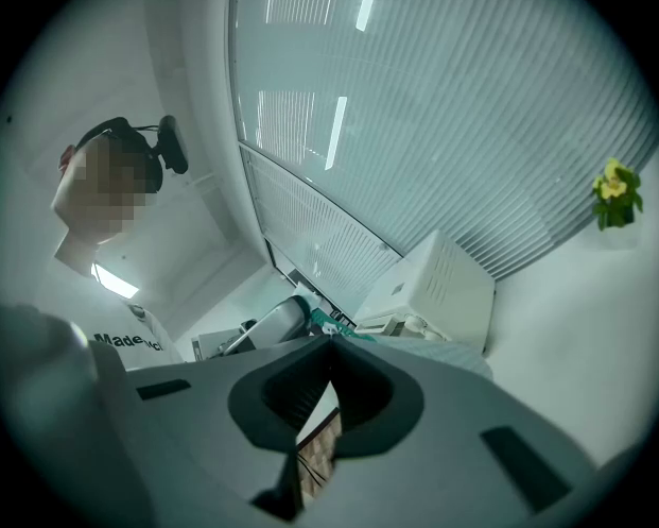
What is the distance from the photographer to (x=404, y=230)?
0.56 m

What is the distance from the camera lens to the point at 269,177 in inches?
35.83

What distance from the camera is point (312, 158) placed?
59.9 cm

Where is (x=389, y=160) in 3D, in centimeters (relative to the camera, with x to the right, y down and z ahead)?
(18.7, -31.6, 42.3)

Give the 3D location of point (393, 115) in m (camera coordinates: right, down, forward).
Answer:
(0.174, -0.400, 0.319)

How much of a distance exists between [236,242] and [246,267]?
0.55m

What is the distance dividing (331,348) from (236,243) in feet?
10.24

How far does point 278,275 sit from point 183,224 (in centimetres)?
162.6

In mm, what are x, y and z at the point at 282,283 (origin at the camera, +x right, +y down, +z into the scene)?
(-741, 306, 2481)

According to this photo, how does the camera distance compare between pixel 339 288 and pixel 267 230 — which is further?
pixel 267 230

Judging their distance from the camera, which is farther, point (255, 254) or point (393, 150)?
point (255, 254)

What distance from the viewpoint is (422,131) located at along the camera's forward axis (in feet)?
1.00

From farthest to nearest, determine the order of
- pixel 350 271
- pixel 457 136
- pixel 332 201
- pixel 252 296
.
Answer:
1. pixel 252 296
2. pixel 350 271
3. pixel 332 201
4. pixel 457 136

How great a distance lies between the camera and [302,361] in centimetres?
7.7

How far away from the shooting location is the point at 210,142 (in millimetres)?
1060

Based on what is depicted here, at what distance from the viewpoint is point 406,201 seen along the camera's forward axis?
0.48 meters

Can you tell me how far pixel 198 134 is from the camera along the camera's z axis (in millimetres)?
1069

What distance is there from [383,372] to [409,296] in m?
0.28

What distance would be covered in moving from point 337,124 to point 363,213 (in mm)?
345

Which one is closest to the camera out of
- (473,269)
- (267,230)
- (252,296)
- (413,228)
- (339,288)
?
(473,269)

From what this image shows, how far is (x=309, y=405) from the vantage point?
3.16 inches

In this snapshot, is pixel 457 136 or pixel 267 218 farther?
pixel 267 218

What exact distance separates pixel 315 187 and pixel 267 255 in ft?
5.54
